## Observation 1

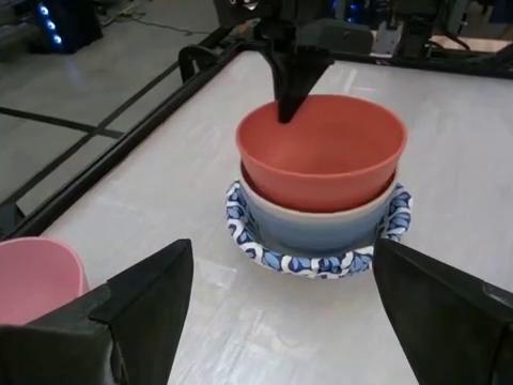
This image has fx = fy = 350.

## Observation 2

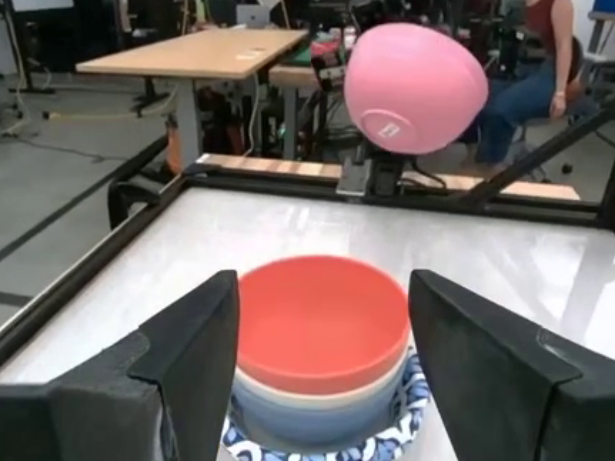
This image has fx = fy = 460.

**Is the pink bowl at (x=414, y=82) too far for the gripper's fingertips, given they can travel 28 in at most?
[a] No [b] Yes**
a

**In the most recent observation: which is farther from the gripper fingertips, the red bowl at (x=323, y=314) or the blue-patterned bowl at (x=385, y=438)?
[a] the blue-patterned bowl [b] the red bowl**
b

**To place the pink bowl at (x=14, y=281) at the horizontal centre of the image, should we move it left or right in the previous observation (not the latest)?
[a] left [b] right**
b

